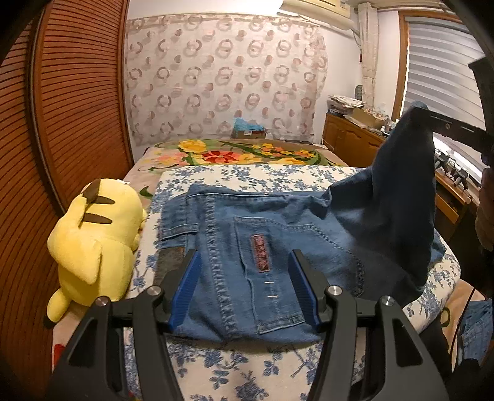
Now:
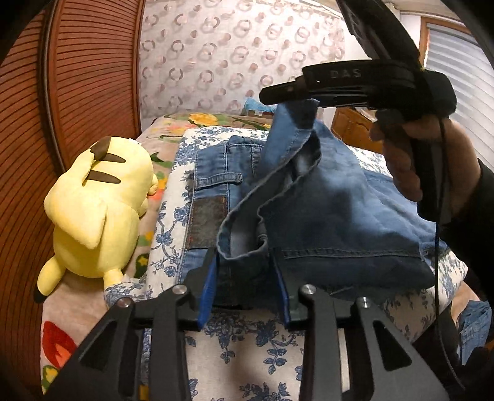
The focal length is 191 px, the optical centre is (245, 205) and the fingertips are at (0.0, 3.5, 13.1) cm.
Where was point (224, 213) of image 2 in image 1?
[181, 262]
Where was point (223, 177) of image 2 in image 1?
[182, 228]
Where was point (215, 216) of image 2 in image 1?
[175, 264]
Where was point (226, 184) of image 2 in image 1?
[184, 235]
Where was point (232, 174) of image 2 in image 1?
[189, 225]
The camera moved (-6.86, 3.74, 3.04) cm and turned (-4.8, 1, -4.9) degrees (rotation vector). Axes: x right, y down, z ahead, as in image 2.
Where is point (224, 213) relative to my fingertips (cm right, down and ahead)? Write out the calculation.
Match in image 1: (181, 262)
Lens distortion: too large to triangulate
Estimated depth ≈ 19.9 cm
Right of the camera = (x − centre x) × depth / focal length = (224 − 245) × 19.9 / 191 = -2.2 cm
Down from the camera = (y − centre y) × depth / focal length = (213 − 205) × 19.9 / 191 = 0.8 cm
Offset = (right, down, depth) − fingertips = (-2.2, 0.8, 19.9) − (0.0, 3.5, 13.1) = (-2.2, -2.7, 6.8) cm
Would closing now pinch that exact spot? no
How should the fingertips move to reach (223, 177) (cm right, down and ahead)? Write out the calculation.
Match in image 1: (182, 228)
Lens distortion: too large to triangulate
Estimated depth ≈ 22.8 cm
Right of the camera = (x − centre x) × depth / focal length = (223 − 245) × 22.8 / 191 = -2.6 cm
Down from the camera = (y − centre y) × depth / focal length = (177 − 205) × 22.8 / 191 = -3.3 cm
Offset = (right, down, depth) − fingertips = (-2.6, -3.3, 22.8) − (0.0, 3.5, 13.1) = (-2.6, -6.8, 9.7) cm
Would closing now pinch that exact spot? no
